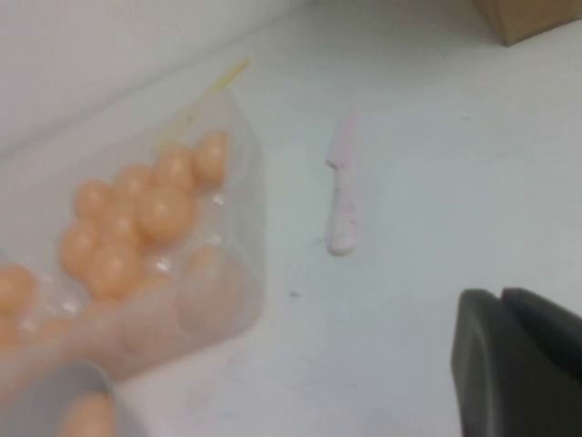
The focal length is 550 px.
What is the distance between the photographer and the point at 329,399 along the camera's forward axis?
11.34 inches

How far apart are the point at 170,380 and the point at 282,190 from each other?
16.9cm

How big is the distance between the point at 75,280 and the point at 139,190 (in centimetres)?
9.8

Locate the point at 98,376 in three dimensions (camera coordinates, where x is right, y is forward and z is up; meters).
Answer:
(-0.115, 0.345, -0.095)

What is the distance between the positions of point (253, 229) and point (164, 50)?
45.6cm

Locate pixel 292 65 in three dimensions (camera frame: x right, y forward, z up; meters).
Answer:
(0.010, 0.605, 0.176)

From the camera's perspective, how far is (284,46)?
0.654 metres

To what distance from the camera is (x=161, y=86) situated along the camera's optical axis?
76.4 centimetres

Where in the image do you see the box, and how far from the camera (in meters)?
(243, 145), 0.463 meters

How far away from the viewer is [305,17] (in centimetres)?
68.8

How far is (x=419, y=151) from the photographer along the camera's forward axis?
39.3 centimetres

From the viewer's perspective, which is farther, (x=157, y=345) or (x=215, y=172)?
(x=215, y=172)

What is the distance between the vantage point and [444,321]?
0.939 feet

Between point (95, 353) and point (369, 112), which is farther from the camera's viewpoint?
point (369, 112)

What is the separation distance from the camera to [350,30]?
0.595 m

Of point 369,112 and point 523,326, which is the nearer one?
point 523,326

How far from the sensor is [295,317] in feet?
1.115
